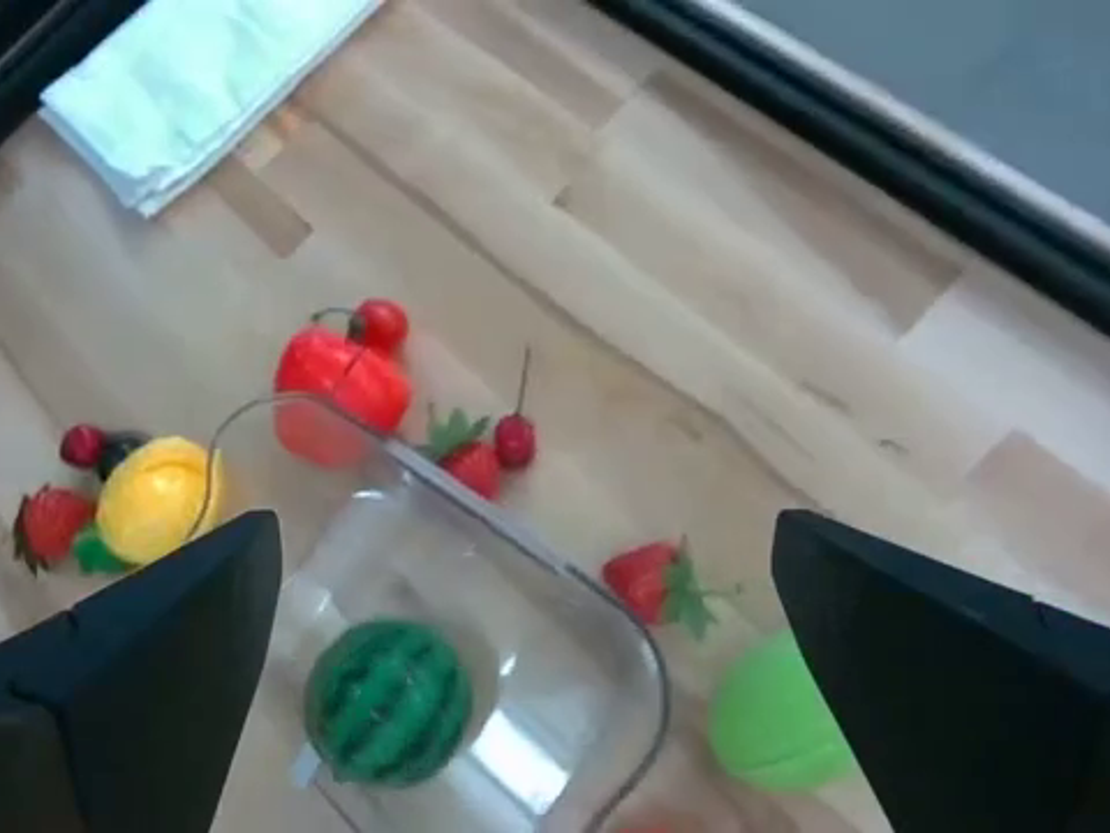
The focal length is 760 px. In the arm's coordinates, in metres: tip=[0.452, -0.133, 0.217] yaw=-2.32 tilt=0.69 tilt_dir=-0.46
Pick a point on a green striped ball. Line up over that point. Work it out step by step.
Green striped ball: pixel (389, 693)
Spot straight below the gripper: (622, 603)
Offset right in the picture ≈ -0.080 m
Offset up in the picture ≈ -0.032 m
Picture right, in the arm's axes = (cos(yaw), sin(yaw)) = (cos(-2.32), sin(-2.32)) = (-0.681, -0.732)
Picture up, in the arm's axes = (-sin(yaw), cos(yaw)) = (0.732, -0.681)
Move = offset right * picture right + offset up * picture up = -0.080 * (-0.681, -0.732) + (-0.032) * (0.732, -0.681) = (0.031, 0.080) m
Goal = tip + move = (0.452, -0.133) + (0.031, 0.080) = (0.483, -0.053) m
Distance to move = sqrt(0.031^2 + 0.080^2) = 0.086 m
Lined up before moving (within 0.02 m)? 0.086 >= 0.02, so no
